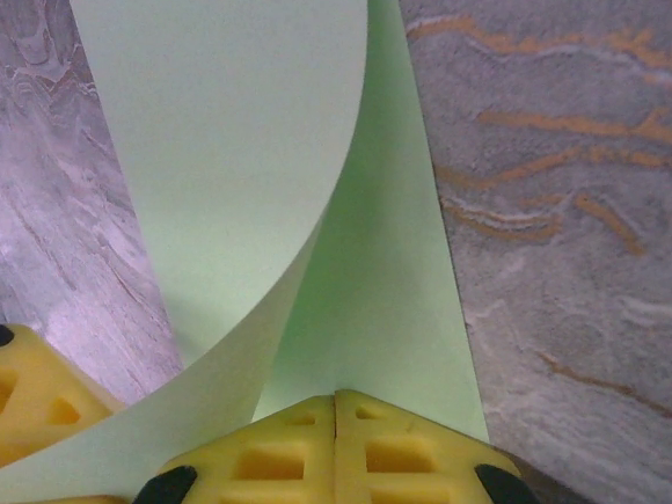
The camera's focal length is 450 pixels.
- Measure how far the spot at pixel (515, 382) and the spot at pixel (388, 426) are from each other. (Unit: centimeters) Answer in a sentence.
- The segment joining the spot at pixel (515, 382) and the spot at pixel (388, 426) has a length of 2.3 cm.
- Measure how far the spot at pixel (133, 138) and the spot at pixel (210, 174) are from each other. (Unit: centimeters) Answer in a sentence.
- The segment joining the spot at pixel (133, 138) and the spot at pixel (210, 174) has a length of 4.0 cm.
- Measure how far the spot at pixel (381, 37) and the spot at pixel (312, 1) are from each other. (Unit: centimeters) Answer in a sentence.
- The segment joining the spot at pixel (381, 37) and the spot at pixel (312, 1) has a length of 1.4 cm.
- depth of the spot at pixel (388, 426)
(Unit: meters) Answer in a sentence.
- Looking through the camera, the spot at pixel (388, 426) is about 0.075 m away.
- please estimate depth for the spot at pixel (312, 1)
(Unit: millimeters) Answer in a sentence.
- The distance between the lens and the spot at pixel (312, 1) is 65 mm.
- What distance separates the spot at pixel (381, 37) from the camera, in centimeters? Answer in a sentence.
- The estimated depth of the spot at pixel (381, 37) from the camera is 6.0 cm.
